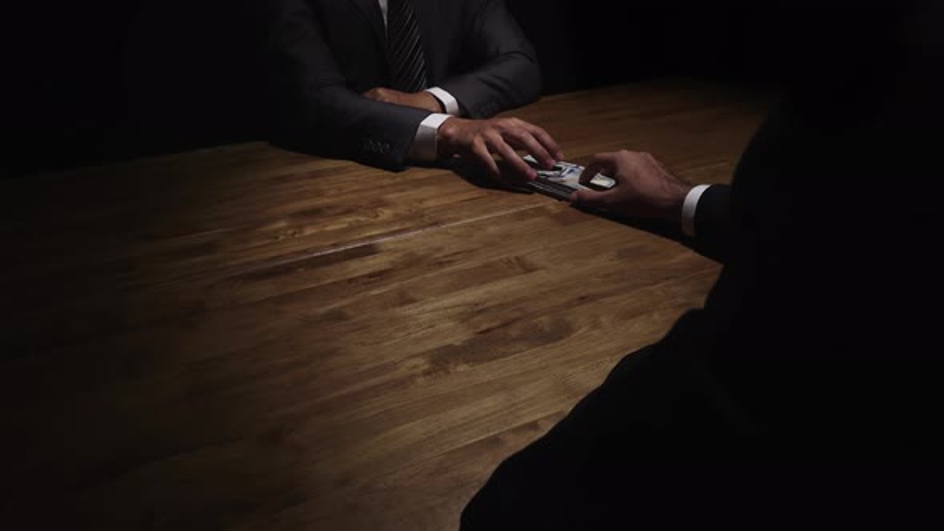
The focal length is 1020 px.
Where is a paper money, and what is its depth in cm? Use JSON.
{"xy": [565, 179], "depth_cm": 149.9}
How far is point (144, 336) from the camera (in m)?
1.171
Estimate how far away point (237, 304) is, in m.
1.227
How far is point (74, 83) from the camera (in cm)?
206.7
